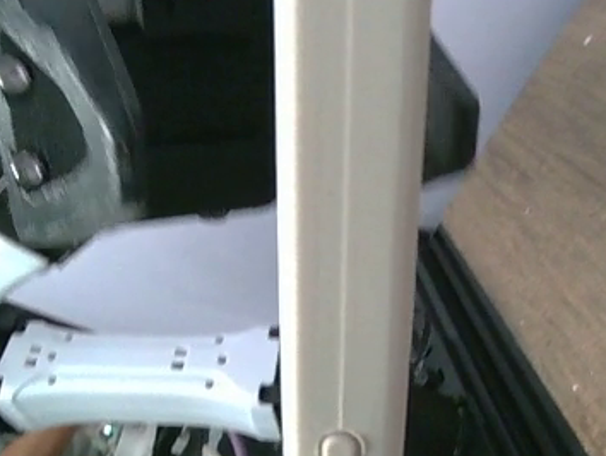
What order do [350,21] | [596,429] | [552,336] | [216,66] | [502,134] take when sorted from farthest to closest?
[502,134], [552,336], [596,429], [216,66], [350,21]

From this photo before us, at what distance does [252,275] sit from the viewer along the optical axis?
0.76 meters

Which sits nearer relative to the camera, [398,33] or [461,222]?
[398,33]

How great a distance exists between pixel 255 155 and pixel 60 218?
60 millimetres

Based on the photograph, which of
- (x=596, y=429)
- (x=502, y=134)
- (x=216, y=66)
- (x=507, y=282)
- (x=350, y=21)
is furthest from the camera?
(x=502, y=134)

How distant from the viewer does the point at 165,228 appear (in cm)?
72.7

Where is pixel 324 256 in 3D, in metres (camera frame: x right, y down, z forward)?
(0.002, 0.003, 0.063)

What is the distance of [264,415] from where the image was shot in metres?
0.42

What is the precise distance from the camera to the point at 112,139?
4.39 inches

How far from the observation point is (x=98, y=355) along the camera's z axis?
1.473 ft

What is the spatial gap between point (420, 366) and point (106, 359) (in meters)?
0.26

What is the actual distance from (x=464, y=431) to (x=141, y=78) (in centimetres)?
37.1

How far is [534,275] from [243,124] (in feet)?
1.17

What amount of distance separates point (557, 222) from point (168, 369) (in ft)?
0.97

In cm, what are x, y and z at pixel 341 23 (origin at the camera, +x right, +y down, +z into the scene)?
(0.3, -1.7, 5.6)

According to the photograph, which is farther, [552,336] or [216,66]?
[552,336]

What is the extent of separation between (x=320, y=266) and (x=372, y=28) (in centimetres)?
2.2

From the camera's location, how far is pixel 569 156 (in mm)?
508

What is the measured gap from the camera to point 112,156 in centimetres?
11.4

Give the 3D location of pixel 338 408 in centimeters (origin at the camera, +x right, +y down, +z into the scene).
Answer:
(0.4, 1.9, 6.8)

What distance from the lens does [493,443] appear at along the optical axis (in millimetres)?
435

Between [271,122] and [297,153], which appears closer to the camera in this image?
[297,153]

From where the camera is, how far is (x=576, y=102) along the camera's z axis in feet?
1.74
